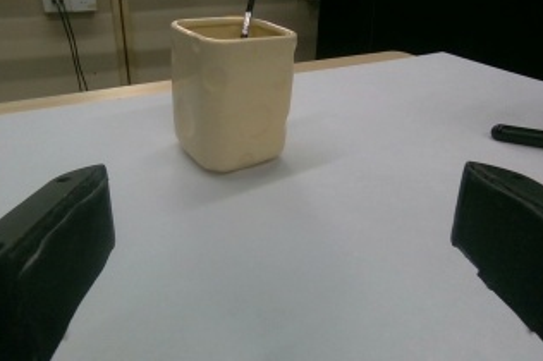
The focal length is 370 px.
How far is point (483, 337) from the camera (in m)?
0.19
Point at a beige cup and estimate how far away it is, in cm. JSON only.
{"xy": [231, 71], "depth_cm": 25.8}
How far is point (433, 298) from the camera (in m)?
0.21
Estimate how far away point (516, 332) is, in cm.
19.2
